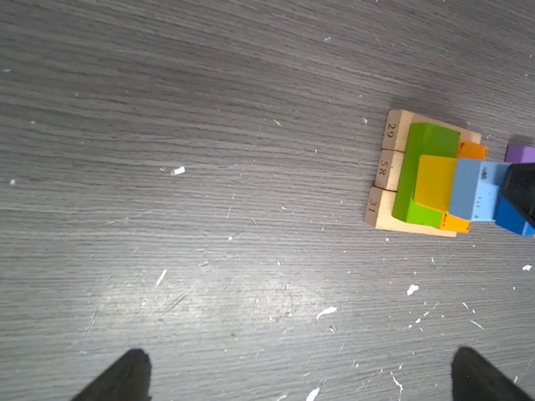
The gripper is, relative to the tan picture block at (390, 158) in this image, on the left.
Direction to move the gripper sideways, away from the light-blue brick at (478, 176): left.
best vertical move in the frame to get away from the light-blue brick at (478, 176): down
